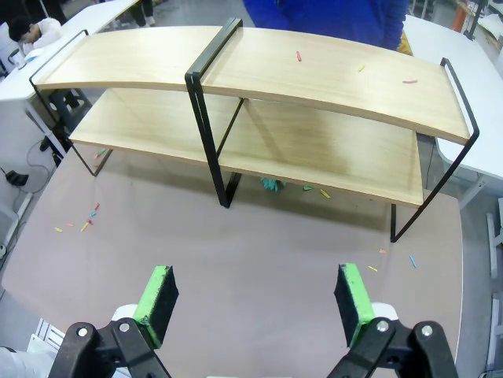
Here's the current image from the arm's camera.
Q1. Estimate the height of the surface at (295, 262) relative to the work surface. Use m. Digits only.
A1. 0.000

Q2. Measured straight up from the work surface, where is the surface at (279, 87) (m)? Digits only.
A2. 0.339

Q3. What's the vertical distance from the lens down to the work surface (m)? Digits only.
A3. 0.578

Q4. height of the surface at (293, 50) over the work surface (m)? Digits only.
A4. 0.339

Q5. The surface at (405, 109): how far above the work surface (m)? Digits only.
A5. 0.338

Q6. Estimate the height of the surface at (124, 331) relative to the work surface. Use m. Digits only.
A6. 0.477

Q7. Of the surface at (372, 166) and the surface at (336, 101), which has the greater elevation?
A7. surface at (336, 101)

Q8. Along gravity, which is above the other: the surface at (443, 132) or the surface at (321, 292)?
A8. surface at (443, 132)

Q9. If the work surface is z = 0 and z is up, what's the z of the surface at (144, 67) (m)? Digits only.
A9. 0.339

